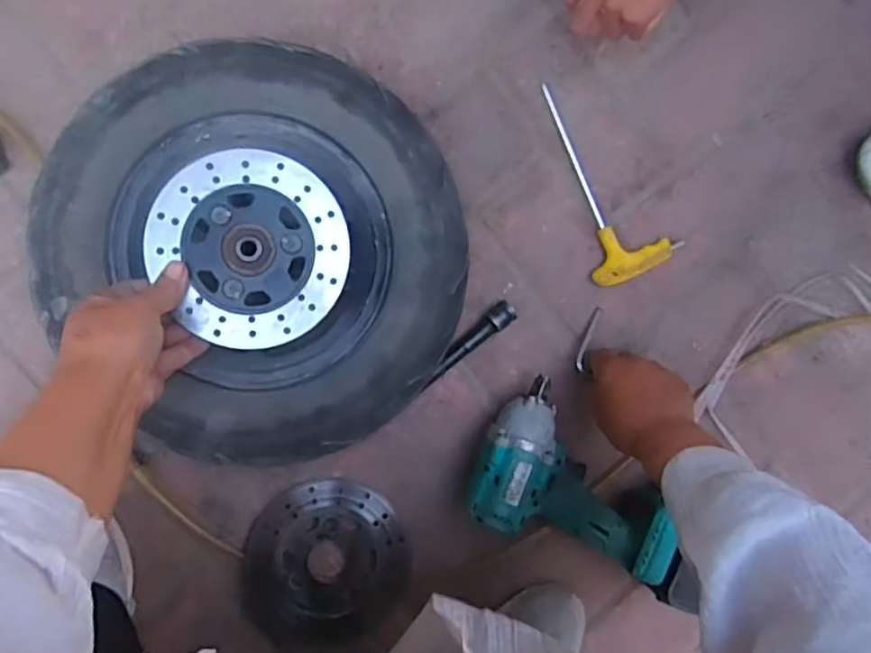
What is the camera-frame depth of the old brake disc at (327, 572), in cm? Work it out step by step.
Edges: (242, 561), (410, 561)
True span across the line of sight ≈ 16.0 cm
Apparent span = 410 - 242 = 168 px
Focal length ≈ 600 px
Depth = focal length × true span / apparent span = 600 × 16.0 / 168 = 57.1 cm
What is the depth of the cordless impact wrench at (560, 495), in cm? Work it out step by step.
Edges: (499, 411), (696, 613)
True span across the line of sight ≈ 26.9 cm
Apparent span = √((696 - 499)² + (613 - 411)²) = 282 px
Depth = focal length × true span / apparent span = 600 × 26.9 / 282 = 57.2 cm
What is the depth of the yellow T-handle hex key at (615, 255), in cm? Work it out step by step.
Edges: (540, 84), (681, 247)
True span across the line of sight ≈ 21.3 cm
Apparent span = √((681 - 540)² + (247 - 84)²) = 216 px
Depth = focal length × true span / apparent span = 600 × 21.3 / 216 = 59.2 cm
